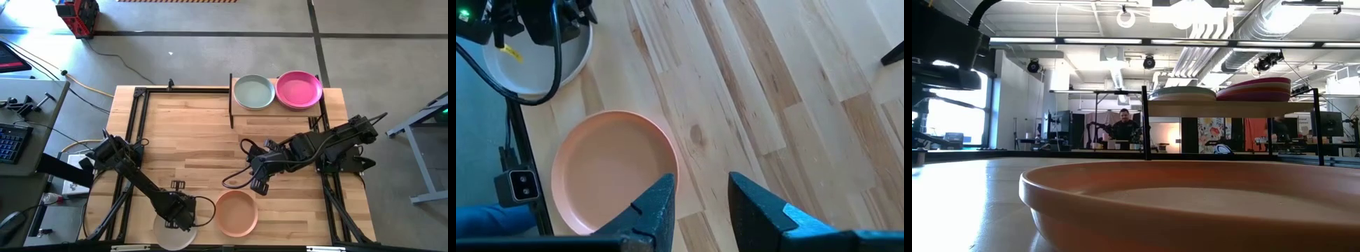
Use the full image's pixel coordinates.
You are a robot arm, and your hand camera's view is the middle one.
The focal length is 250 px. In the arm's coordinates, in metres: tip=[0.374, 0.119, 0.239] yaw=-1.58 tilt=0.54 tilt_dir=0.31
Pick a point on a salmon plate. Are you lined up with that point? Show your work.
Salmon plate: at (615, 175)
Spot straight below the gripper: (719, 180)
Gap right in the picture ≈ -0.150 m
Gap up in the picture ≈ 0.009 m
Picture right, in the arm's axes = (cos(yaw), sin(yaw)) = (cos(-1.58), sin(-1.58)) = (-0.009, -1.000)
Picture up, in the arm's axes = (-sin(yaw), cos(yaw)) = (1.000, -0.009)
Move = gap right * picture right + gap up * picture up = -0.150 * (-0.009, -1.000) + 0.009 * (1.000, -0.009) = (0.010, 0.150) m
Goal = tip + move = (0.374, 0.119) + (0.010, 0.150) = (0.384, 0.269) m
Distance to move = sqrt(0.010^2 + 0.150^2) = 0.150 m
Lined up (within 0.02 m)? 0.150 >= 0.02, so no
